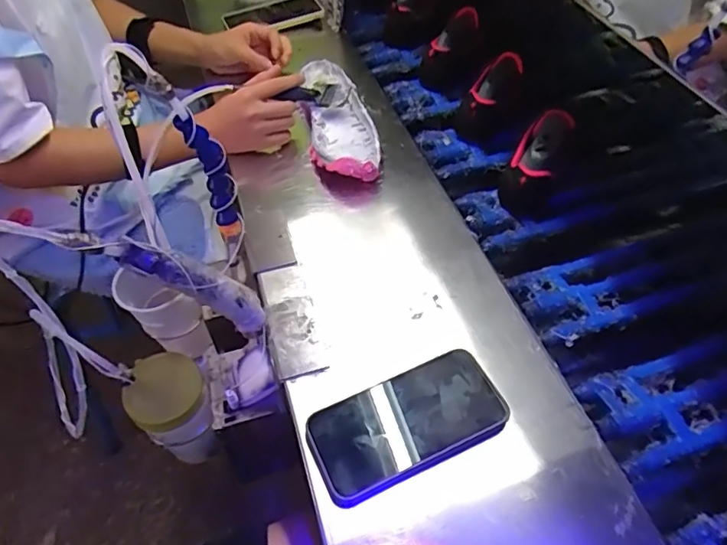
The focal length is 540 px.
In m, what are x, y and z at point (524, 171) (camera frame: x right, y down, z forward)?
(0.188, -0.118, 0.626)

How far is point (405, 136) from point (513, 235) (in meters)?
0.204

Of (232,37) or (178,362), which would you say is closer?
(178,362)

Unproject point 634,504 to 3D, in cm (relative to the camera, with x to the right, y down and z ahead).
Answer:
(21.0, 18.0, 41.6)

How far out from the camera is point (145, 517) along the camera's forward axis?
1.169 m

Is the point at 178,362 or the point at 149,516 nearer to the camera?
the point at 178,362

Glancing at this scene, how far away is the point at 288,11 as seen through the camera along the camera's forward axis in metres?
0.994

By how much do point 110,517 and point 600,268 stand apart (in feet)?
3.591

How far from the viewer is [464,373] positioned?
18.89 inches

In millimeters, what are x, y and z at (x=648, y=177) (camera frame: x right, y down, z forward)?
(361, -120, 679)

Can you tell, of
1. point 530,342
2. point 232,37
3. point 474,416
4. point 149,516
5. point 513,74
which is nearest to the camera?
point 474,416

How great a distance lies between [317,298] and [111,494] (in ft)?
3.132

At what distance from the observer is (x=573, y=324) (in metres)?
0.565

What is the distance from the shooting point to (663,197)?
675 millimetres

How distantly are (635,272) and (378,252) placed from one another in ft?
0.976

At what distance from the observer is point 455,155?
2.514 ft

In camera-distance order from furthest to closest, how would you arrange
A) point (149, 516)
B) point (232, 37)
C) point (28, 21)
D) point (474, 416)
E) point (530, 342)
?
point (149, 516) → point (232, 37) → point (28, 21) → point (530, 342) → point (474, 416)

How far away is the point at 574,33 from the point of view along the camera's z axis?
866mm

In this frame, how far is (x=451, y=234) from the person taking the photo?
59.3 cm

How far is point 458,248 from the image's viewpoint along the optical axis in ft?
1.910

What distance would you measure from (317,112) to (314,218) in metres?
0.167

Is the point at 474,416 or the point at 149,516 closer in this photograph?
the point at 474,416

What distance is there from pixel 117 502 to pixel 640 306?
1.114 meters
